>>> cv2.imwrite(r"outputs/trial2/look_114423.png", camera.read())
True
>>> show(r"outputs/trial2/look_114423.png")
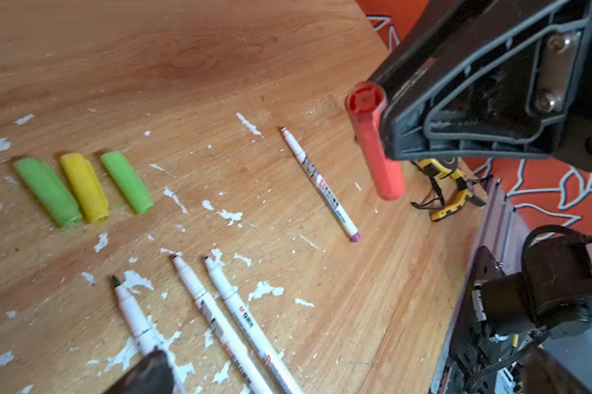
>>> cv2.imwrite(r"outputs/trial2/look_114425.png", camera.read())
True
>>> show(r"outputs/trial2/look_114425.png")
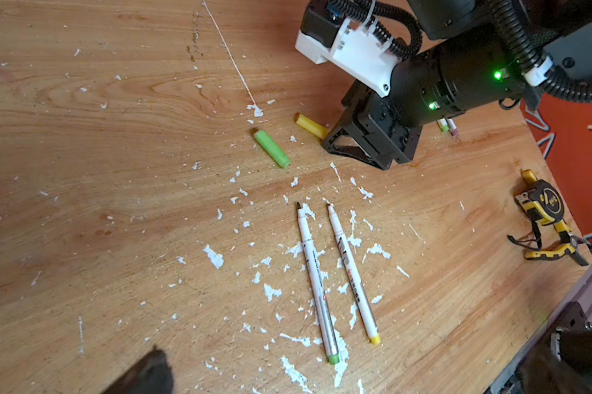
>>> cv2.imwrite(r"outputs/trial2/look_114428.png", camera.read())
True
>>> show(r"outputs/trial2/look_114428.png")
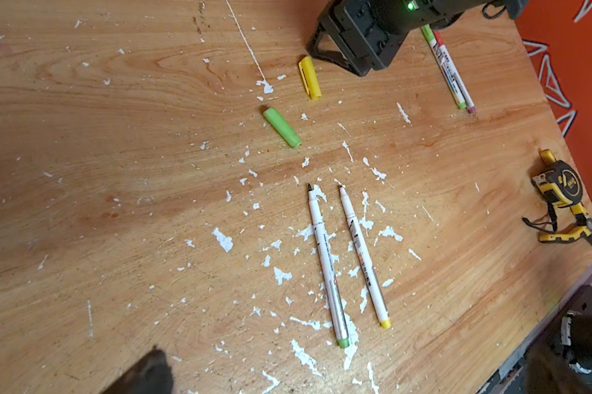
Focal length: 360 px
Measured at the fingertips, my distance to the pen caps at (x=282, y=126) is 26.0 centimeters.
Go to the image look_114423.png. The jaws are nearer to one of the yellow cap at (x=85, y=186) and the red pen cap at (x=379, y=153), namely the red pen cap.
